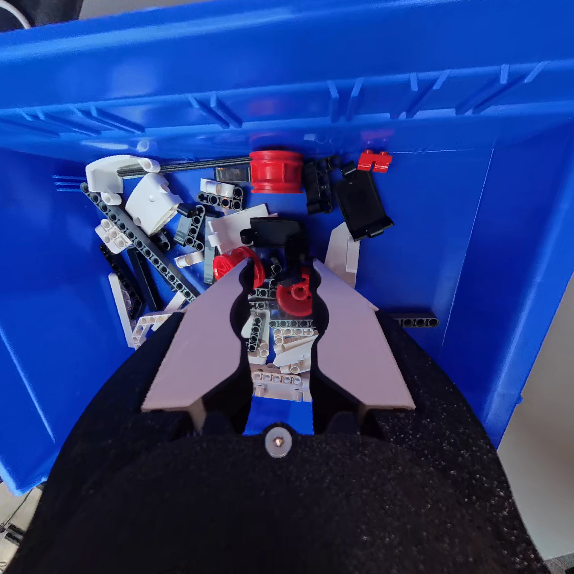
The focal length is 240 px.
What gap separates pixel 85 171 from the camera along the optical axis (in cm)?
16.9

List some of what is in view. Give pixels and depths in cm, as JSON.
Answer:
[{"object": "small red wheel hub", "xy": [295, 300], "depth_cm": 16.4}, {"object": "blue bin", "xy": [279, 62], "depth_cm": 6.4}]

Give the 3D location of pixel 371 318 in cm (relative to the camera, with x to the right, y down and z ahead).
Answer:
(3.2, 1.2, 9.1)

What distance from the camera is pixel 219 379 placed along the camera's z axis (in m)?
0.069

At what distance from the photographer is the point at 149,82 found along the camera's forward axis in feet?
0.240

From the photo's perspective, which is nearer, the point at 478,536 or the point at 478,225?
the point at 478,536

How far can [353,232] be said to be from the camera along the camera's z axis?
0.149 m

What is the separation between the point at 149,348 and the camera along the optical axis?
78 millimetres

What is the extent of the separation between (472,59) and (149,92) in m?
0.094

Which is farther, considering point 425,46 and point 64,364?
point 64,364

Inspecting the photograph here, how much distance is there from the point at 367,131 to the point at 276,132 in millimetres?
41

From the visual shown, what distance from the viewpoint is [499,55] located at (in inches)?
2.40

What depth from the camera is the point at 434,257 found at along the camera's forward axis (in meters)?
0.156

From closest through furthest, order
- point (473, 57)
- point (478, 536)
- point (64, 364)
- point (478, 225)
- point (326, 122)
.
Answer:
point (478, 536) < point (473, 57) < point (326, 122) < point (478, 225) < point (64, 364)

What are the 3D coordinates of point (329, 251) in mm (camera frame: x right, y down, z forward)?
(28, -24, 161)

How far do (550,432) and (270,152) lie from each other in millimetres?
290

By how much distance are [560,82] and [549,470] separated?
28.5cm

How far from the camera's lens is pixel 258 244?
0.161 m
